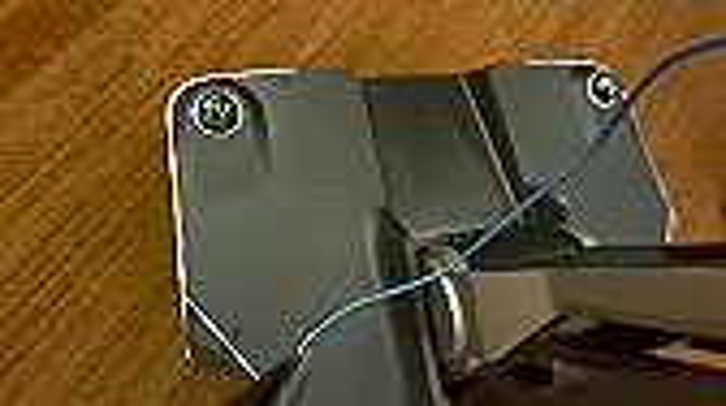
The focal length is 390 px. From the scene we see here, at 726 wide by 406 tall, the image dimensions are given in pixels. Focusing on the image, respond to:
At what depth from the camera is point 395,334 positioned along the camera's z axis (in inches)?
15.31

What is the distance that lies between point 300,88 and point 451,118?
0.216 metres

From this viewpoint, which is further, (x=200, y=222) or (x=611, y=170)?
(x=611, y=170)

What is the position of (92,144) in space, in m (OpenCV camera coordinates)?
(-0.452, -0.098, 0.657)

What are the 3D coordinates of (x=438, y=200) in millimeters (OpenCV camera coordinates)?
(95, -3, 495)

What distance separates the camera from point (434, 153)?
0.522 meters

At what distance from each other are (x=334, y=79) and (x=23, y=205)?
1.782ft

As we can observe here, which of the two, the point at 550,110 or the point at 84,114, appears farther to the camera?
the point at 84,114

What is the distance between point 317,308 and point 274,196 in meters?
0.128

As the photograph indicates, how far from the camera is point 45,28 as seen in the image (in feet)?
2.199

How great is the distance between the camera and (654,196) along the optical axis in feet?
1.892

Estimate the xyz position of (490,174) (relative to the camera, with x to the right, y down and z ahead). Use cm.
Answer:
(17.4, -3.9, 53.4)

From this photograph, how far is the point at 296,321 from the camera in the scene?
39.1 cm

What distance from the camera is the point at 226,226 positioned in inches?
15.98

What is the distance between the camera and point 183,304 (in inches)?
14.89

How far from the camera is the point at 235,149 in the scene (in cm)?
42.9

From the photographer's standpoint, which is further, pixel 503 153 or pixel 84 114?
pixel 84 114

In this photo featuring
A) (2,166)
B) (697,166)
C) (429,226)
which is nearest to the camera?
(429,226)

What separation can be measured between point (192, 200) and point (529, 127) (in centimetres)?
44.4

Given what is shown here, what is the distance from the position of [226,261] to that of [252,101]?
183 mm

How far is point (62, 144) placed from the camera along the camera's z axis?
64.6cm

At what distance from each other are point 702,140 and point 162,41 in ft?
4.356

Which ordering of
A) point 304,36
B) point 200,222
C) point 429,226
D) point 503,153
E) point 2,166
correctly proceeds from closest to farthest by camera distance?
1. point 200,222
2. point 429,226
3. point 503,153
4. point 2,166
5. point 304,36
